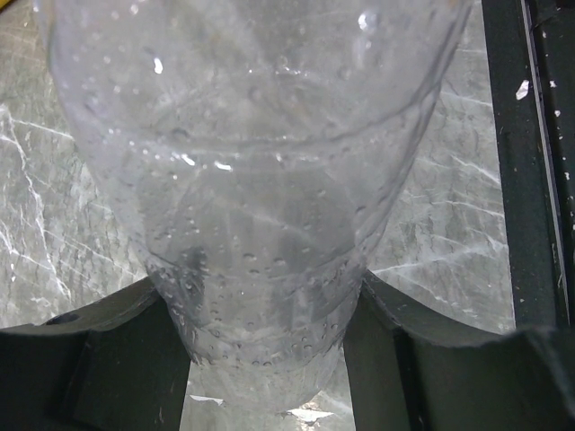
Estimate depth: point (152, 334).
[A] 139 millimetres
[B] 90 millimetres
B
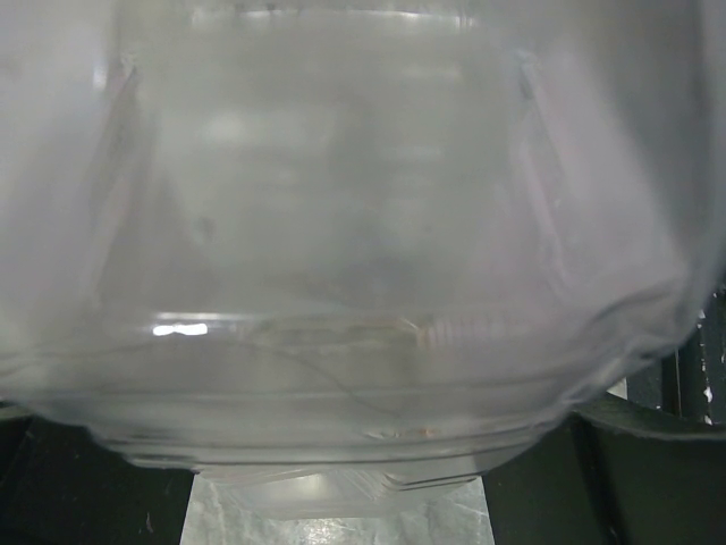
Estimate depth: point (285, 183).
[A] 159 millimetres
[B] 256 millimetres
B
